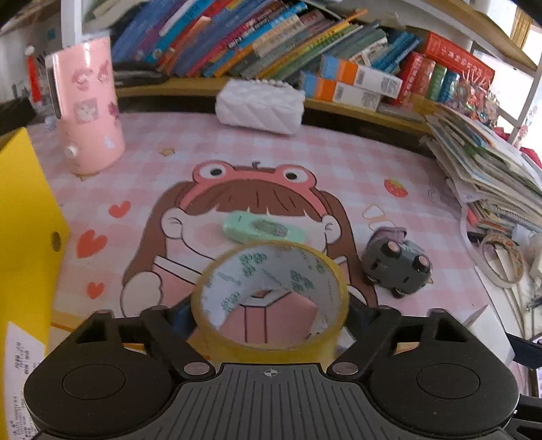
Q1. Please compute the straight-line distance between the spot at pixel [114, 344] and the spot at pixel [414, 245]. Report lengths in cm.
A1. Straight line: 21 centimetres.

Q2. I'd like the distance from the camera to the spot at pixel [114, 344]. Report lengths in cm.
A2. The depth is 6 centimetres.

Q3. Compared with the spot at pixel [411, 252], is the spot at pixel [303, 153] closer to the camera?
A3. No

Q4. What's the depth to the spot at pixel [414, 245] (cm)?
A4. Looks like 19 centimetres.

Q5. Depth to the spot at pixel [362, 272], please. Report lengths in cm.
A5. 21 centimetres or so.

